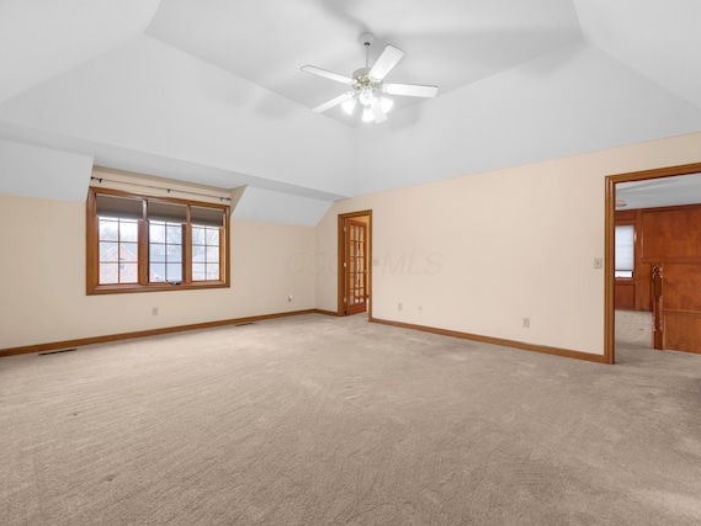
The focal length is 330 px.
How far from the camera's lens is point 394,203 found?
221 inches

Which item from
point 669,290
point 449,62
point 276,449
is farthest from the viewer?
point 669,290

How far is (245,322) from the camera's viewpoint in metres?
6.03

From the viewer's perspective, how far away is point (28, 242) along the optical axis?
4106 millimetres

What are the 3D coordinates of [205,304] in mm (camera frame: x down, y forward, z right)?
(691, 5575, -2381)

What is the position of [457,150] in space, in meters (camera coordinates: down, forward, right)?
(-1.56, 4.58, 1.50)

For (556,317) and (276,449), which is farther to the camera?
(556,317)

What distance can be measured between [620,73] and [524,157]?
3.84 feet

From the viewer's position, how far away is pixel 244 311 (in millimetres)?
6083

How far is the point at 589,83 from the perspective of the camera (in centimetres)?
331

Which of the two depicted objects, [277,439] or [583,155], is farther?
[583,155]

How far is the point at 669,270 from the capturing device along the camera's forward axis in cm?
518

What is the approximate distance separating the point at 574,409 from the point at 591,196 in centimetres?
244

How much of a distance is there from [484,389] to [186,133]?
13.8 ft

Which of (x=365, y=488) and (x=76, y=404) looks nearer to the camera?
(x=365, y=488)

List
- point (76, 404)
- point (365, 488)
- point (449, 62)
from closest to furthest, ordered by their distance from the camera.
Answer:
point (365, 488) < point (76, 404) < point (449, 62)

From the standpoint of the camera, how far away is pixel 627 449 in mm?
1908

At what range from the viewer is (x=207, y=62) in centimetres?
375

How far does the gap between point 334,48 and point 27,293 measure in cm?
452

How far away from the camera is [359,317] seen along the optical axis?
6.60 meters

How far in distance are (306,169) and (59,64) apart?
2959mm

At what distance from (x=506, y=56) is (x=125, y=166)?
15.9 feet

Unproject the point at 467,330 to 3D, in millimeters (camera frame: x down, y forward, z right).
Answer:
(967, 4669, 1678)
